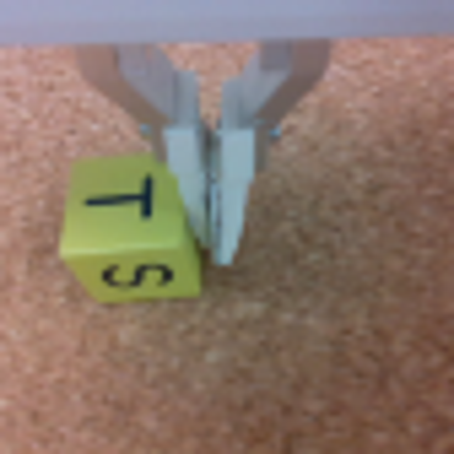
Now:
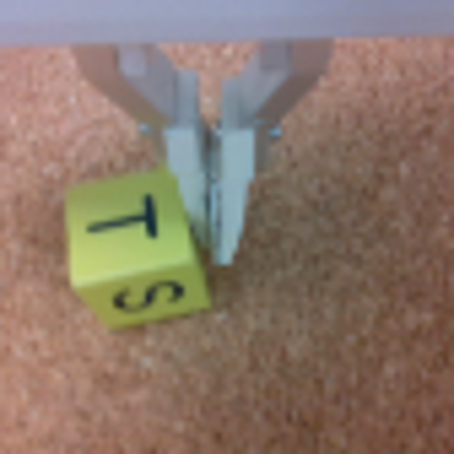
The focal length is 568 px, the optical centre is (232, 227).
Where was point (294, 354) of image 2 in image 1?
[119, 340]
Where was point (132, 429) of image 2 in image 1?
out of view
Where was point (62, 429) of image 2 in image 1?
out of view
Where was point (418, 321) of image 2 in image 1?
[242, 312]
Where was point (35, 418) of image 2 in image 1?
out of view
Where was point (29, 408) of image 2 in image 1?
out of view
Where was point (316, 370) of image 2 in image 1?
[136, 356]
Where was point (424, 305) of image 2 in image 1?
[250, 297]
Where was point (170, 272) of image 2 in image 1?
moved
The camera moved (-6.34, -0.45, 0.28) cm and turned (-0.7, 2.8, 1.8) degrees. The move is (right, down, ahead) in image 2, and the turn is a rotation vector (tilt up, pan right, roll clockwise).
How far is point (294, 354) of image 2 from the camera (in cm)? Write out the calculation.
Match in image 1: (119, 340)
Lens distortion: small
Without the rotation = (119, 340) rotated by (0.7, -2.8, -1.8) degrees = (94, 338)
Shift in x = 94 - 294 = -200 px
Pixels from centre = 94 - 232 = -138 px
Depth = (focal length × move right - pixels from centre × move ahead) / shift = (568 × (-6.34) - (-138) × 0.28) / (-200) = (-3601.12 - (-38.64)) / (-200) = -3562.48 / (-200) = 17.8 cm
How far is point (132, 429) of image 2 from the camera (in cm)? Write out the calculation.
Match in image 1: out of view, so can't triangulate
Depth by eye ≈ 17.2 cm
